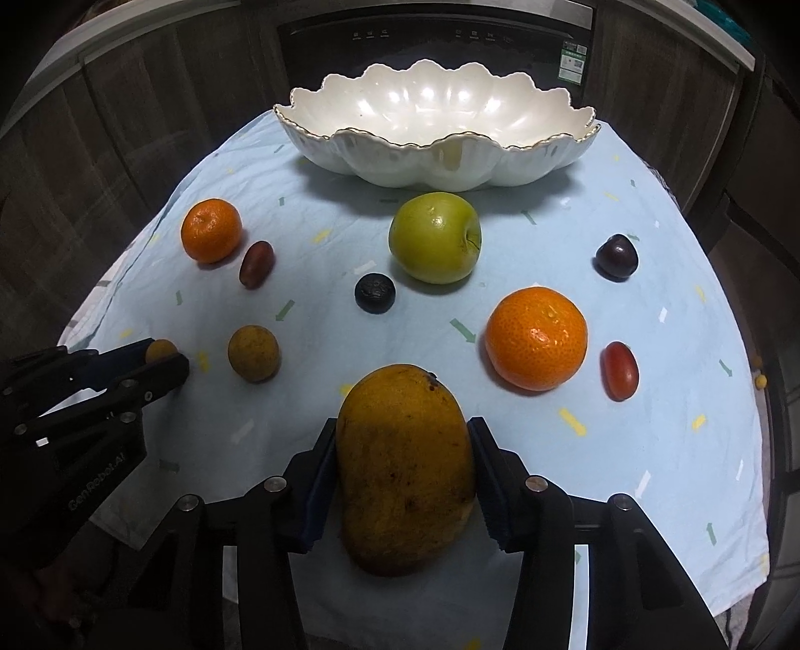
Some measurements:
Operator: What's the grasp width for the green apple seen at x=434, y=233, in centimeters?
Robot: 4.6 cm
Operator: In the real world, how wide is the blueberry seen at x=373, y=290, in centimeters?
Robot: 2.1 cm
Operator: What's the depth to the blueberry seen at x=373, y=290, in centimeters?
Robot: 15.3 cm
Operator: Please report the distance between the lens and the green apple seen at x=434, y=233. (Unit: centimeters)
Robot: 13.3 cm
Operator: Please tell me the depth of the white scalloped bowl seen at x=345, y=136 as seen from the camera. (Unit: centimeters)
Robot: 13.8 cm
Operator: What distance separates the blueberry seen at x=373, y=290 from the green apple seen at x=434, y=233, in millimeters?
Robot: 42 mm
